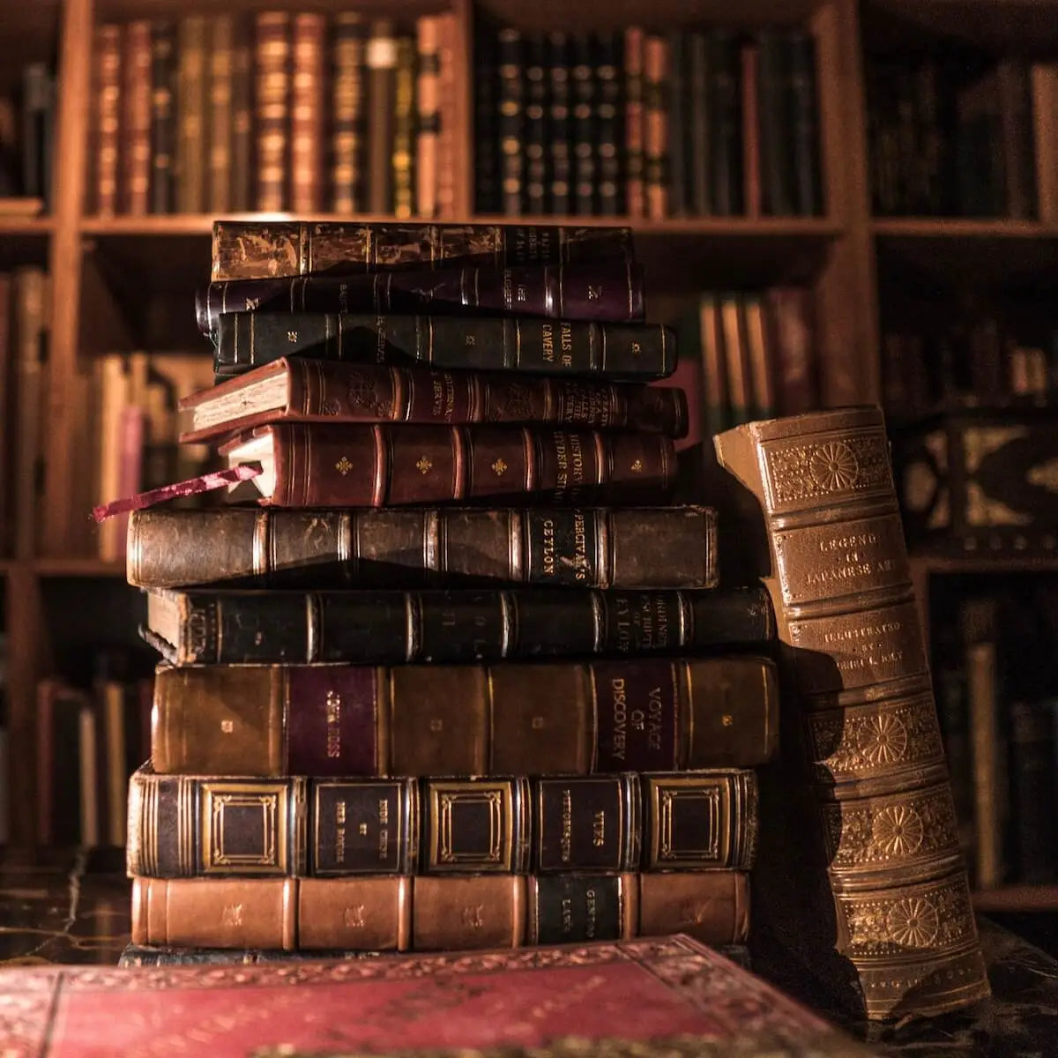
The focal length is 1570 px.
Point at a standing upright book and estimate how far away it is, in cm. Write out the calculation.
Location: (851, 724)
Endpoints: (804, 414), (897, 1016)
Span in the image = sqrt((897 - 804)^2 + (1016 - 414)^2) = 609 px
Physical span: about 22.6 cm
Depth = focal length * physical span / span in the image = 1570 * 22.6 / 609 = 58.3 cm
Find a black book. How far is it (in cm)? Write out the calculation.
Location: (445, 625)
Endpoints: (141, 629), (771, 621)
Span in the image = sqrt((771 - 141)^2 + (629 - 621)^2) = 630 px
Physical span: about 22.8 cm
Depth = focal length * physical span / span in the image = 1570 * 22.8 / 630 = 56.8 cm
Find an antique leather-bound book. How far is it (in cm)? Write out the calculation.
Location: (439, 824)
Endpoints: (130, 829), (752, 820)
Span in the image = sqrt((752 - 130)^2 + (829 - 820)^2) = 622 px
Physical span: about 22.2 cm
Depth = focal length * physical span / span in the image = 1570 * 22.2 / 622 = 56.0 cm
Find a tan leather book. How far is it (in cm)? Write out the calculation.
Location: (465, 718)
Endpoints: (152, 721), (773, 713)
Span in the image = sqrt((773 - 152)^2 + (721 - 713)^2) = 621 px
Physical span: about 22.3 cm
Depth = focal length * physical span / span in the image = 1570 * 22.3 / 621 = 56.4 cm
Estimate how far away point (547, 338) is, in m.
0.62
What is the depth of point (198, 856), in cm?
55.1
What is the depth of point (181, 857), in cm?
55.0
